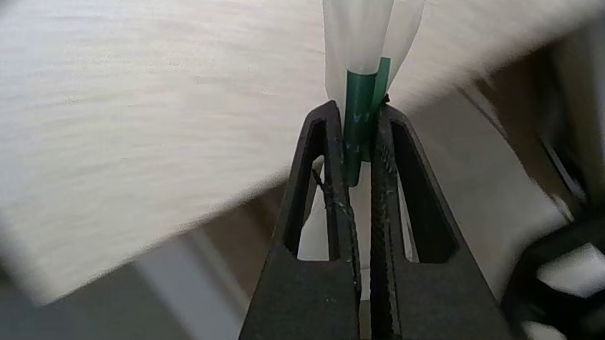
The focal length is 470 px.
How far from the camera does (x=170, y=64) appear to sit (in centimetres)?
20.0

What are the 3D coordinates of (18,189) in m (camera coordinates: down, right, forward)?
(0.009, -0.142, 0.241)

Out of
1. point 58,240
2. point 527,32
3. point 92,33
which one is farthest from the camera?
point 58,240

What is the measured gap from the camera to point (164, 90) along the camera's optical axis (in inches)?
8.07

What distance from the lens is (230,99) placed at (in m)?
0.199

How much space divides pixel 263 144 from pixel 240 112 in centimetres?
1.7

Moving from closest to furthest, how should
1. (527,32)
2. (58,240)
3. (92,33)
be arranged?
(527,32) < (92,33) < (58,240)

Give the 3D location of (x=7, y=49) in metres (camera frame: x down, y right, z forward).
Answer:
(-0.055, -0.135, 0.216)

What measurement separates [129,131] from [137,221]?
1.76 inches

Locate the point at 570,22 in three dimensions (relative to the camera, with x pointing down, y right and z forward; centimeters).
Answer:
(-5.2, 9.4, 16.1)

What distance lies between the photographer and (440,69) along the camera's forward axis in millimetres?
176

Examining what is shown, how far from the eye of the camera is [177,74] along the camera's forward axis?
0.201m

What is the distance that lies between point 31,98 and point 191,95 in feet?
0.265

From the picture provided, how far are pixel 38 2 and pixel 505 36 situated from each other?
0.194 metres

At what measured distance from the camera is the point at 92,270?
24.8 centimetres

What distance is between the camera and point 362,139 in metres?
0.118

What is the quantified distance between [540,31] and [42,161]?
226mm

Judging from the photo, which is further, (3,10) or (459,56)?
(3,10)

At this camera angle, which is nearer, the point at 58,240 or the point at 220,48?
the point at 220,48

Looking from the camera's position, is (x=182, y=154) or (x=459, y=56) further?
(x=182, y=154)

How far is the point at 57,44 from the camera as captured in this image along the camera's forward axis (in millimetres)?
209

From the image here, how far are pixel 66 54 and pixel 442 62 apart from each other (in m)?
0.161

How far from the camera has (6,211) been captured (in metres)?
0.248
